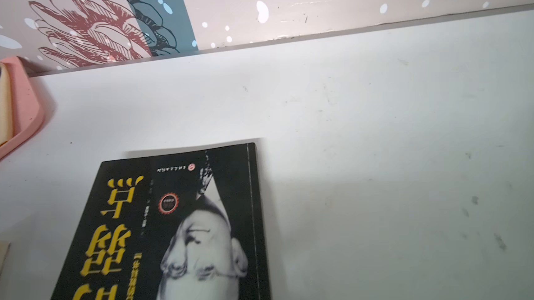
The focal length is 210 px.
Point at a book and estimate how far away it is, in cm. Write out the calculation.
Position in the image: (167, 233)
Opposite edges: (76, 228), (264, 228)
Apparent size = 264 - 76 = 188 px
Actual size ≈ 14.8 cm
Distance = focal length · actual size / apparent size = 210 · 14.8 / 188 = 16.5 cm
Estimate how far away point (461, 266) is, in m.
0.120
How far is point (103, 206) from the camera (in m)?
0.173
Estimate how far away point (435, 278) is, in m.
0.121
